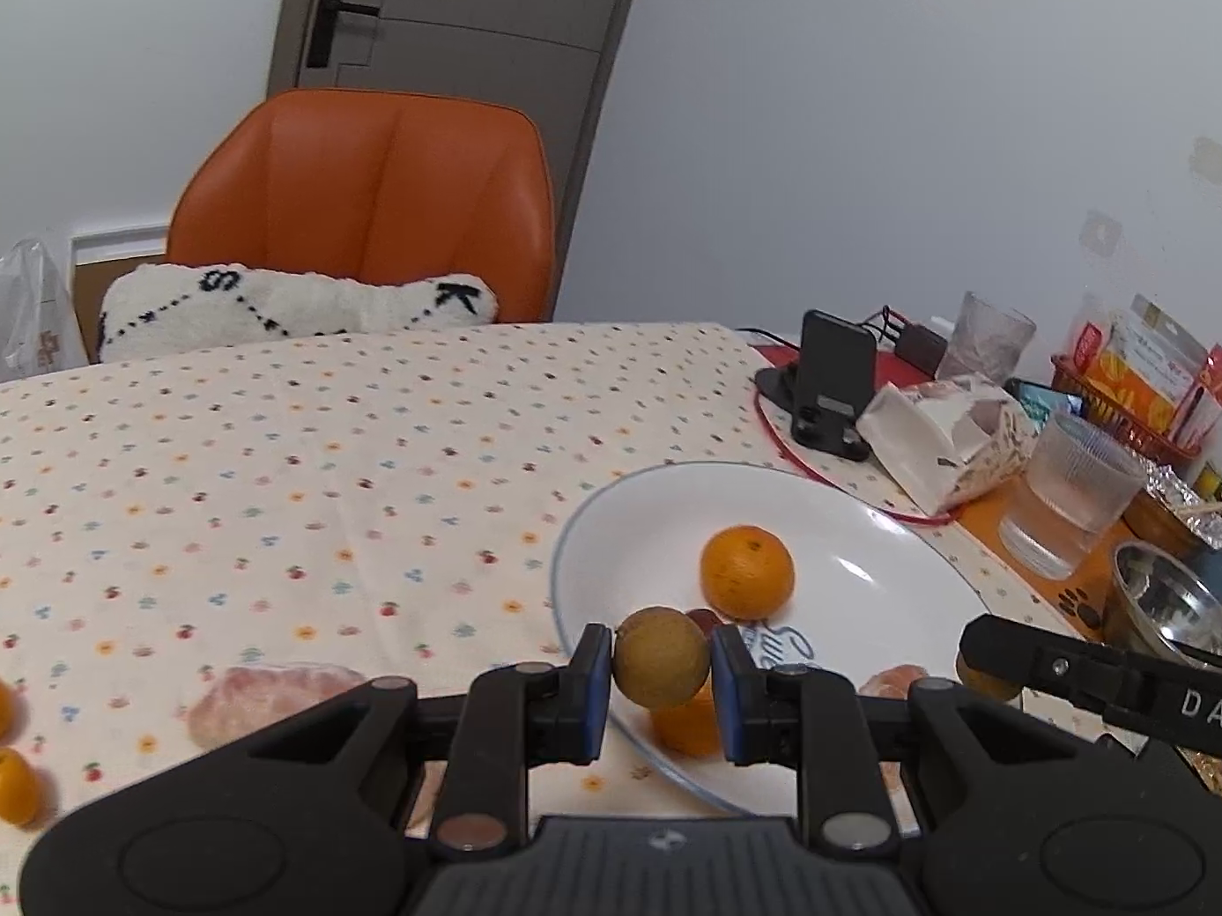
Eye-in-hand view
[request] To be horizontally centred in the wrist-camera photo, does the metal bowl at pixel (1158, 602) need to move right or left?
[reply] left
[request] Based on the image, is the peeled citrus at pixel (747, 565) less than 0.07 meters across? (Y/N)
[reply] Y
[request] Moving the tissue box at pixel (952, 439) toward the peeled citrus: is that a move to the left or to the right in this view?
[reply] left
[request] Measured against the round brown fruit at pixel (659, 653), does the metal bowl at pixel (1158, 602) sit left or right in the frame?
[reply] right
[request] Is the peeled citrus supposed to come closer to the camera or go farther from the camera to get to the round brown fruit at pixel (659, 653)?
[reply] closer
